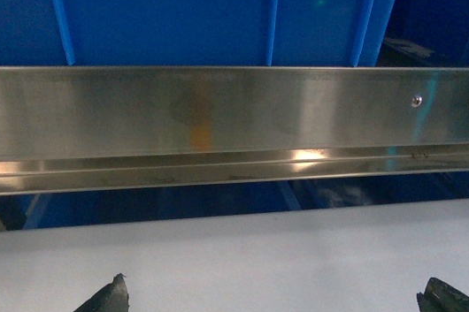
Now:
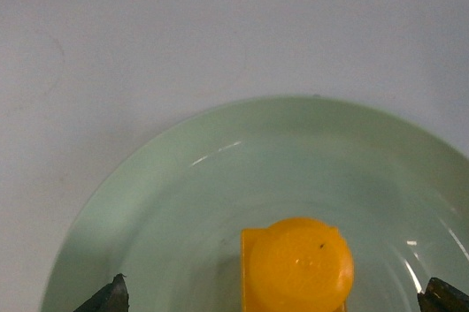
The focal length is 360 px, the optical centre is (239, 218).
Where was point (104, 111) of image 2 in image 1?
out of view
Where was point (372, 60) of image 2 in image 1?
[281, 308]
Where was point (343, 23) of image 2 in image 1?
[262, 284]
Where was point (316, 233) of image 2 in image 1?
out of view
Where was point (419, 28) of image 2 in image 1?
[305, 283]
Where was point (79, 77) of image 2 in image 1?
out of view
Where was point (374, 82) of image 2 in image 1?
out of view
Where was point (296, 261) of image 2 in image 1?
out of view
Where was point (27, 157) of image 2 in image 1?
out of view
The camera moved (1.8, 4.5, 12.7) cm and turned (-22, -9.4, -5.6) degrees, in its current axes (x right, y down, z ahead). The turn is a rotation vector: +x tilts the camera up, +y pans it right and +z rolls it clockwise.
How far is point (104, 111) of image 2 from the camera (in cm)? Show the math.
Same point in image 1: out of view, so can't triangulate
Depth ≈ 17.7 cm
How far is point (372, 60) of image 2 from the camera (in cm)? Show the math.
Same point in image 1: (281, 308)
Lens distortion: small
Without the rotation = (281, 308) rotated by (22, 9.4, 5.6) degrees = (339, 175)
Shift in y = 175 - 60 = 115 px
Pixels from centre = 175 - 218 = -43 px
Depth = (focal length * move down - pixels from centre * move ahead) / shift = (360 * 4.5 - (-43) * 12.7) / 115 = (1620 - (-546.1)) / 115 = 2166.1 / 115 = 18.8 cm
